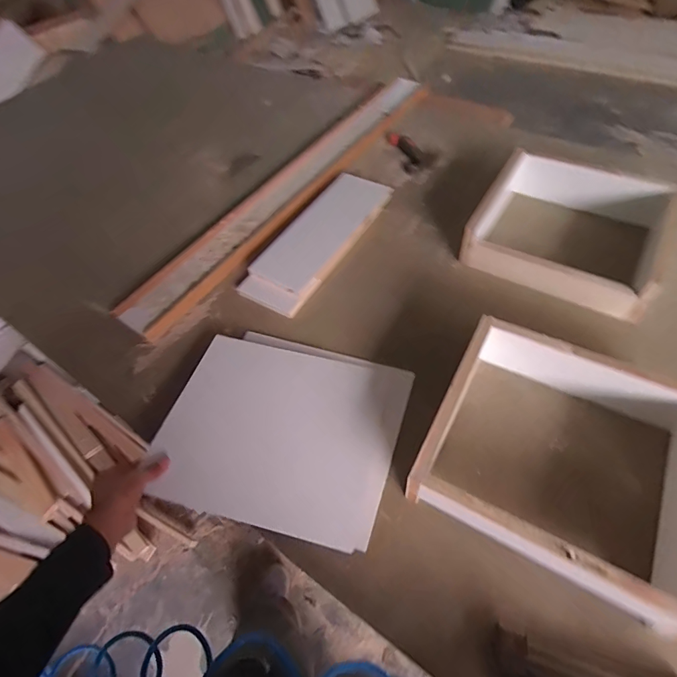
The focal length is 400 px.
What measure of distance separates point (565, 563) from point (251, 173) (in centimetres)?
113.6

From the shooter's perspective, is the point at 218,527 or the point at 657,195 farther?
the point at 218,527

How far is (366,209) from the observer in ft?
3.033

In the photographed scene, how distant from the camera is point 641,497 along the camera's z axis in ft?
1.883

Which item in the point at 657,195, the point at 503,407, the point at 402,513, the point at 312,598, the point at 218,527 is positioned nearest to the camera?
the point at 402,513

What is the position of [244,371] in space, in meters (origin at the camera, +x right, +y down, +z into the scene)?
(-0.163, 0.057, 0.705)

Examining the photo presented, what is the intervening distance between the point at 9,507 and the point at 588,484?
1727 mm

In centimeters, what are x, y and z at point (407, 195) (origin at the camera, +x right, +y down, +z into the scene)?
(16.9, -34.8, 98.0)

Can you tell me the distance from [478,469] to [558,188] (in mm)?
663

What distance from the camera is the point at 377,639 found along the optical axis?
1139 millimetres

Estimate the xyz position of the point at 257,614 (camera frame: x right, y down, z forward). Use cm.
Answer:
(-14.8, 50.6, 73.9)

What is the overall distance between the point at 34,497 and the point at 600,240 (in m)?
1.849

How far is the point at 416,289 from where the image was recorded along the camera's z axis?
0.830 metres

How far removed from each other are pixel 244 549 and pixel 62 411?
2.943ft

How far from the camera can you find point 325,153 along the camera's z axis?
3.520 ft

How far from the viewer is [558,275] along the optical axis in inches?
30.22

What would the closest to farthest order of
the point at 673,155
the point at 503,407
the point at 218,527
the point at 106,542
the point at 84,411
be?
the point at 106,542
the point at 503,407
the point at 218,527
the point at 84,411
the point at 673,155

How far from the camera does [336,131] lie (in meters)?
1.110

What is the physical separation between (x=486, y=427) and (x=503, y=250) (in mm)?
372

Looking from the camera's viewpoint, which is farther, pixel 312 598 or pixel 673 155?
pixel 673 155

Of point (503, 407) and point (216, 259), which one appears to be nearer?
point (503, 407)

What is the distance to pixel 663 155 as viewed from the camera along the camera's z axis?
6.758ft

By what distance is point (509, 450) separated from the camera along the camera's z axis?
0.635 metres
